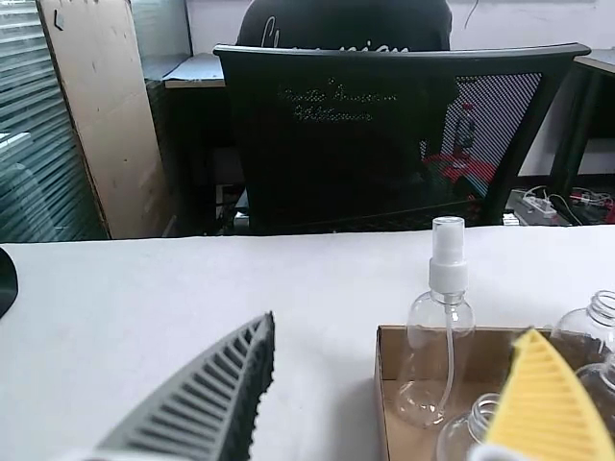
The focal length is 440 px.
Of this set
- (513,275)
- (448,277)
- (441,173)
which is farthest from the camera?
(441,173)

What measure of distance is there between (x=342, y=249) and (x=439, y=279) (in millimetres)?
263

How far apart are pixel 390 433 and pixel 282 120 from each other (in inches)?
16.25

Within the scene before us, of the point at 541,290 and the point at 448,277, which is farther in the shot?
the point at 541,290

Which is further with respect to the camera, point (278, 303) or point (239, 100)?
point (239, 100)

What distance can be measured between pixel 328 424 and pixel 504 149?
0.50m

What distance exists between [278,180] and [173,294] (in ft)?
0.92

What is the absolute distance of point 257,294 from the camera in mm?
424

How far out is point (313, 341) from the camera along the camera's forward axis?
1.225 ft

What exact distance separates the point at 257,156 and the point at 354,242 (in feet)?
0.69

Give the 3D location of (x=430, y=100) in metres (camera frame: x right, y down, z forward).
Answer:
(0.174, -0.165, 0.576)

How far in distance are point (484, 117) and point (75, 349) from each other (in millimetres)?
558

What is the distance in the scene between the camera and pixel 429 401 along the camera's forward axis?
294mm

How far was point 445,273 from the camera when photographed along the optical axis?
22.5 centimetres

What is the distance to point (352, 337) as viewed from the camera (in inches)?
14.90

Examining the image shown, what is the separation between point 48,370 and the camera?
1.146 ft

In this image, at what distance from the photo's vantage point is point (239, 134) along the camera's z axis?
1.978 ft

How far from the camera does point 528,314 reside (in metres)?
0.41

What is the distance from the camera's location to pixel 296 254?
0.48 m

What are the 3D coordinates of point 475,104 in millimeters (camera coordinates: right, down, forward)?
(236, -162, 584)

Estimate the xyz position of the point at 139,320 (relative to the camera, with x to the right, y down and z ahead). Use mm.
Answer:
(-141, 85, 393)

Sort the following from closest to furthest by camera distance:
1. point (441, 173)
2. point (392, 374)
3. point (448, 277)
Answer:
point (448, 277)
point (392, 374)
point (441, 173)

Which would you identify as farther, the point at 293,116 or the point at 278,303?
the point at 293,116
